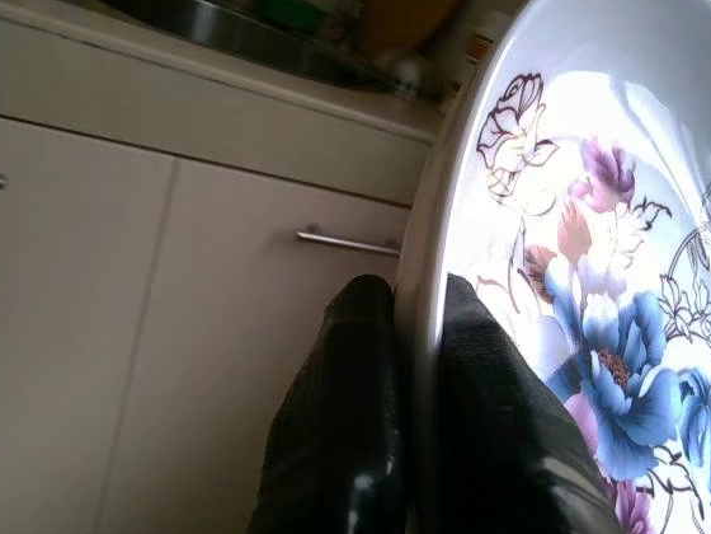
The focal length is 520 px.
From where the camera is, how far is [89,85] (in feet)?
1.349

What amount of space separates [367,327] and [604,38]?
110mm

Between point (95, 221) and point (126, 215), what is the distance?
0.092 feet

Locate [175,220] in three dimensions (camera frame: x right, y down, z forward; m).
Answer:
(-0.179, -0.046, 0.509)

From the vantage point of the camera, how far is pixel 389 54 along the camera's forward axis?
2.568ft

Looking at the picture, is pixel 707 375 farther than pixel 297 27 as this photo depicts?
No

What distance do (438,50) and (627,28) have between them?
75.0 cm

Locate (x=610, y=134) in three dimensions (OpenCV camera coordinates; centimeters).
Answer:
(7.2, -3.8, 14.5)

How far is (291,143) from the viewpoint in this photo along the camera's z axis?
49.2 cm

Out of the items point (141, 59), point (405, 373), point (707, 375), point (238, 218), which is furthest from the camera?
point (238, 218)

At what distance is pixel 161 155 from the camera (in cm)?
46.6

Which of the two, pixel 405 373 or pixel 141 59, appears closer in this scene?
pixel 405 373

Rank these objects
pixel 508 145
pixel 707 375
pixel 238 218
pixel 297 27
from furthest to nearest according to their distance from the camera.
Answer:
1. pixel 297 27
2. pixel 238 218
3. pixel 707 375
4. pixel 508 145

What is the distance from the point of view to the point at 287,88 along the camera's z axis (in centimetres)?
47.6

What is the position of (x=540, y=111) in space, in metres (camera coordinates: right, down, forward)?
(0.046, -0.039, 0.127)

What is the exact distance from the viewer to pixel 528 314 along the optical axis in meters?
0.120

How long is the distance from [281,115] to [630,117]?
14.62 inches

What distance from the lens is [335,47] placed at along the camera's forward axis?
0.921 m

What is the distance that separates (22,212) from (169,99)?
171 mm

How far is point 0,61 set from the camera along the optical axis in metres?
0.384

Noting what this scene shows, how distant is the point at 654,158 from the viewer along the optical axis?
6.14 inches

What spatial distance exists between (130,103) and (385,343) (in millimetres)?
436

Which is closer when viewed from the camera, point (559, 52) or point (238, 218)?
point (559, 52)
